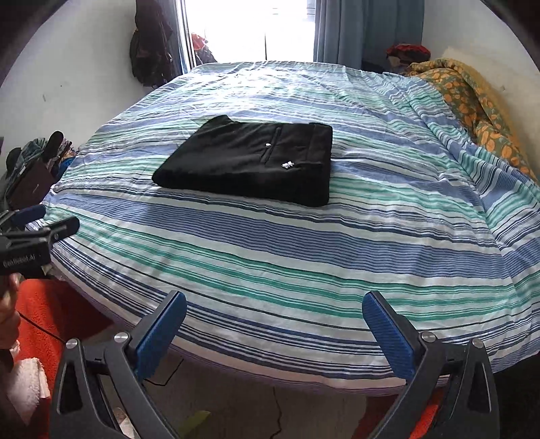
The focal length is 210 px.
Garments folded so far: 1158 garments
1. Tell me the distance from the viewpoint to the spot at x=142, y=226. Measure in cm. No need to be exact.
31 cm.
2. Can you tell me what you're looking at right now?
I see a bed with a striped sheet and a dark piece of cloth lying on it, with curtains and a bright window behind and gripper jaws at the bottom of the view.
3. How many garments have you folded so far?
I have folded 1158 garments so far.
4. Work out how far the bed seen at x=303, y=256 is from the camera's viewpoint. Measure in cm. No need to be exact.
27 cm.
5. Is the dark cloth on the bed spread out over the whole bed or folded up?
It is folded up into a compact shape.
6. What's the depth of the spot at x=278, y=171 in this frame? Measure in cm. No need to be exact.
32 cm.
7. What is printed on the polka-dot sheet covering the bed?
The sheet is striped, not polka-dot.
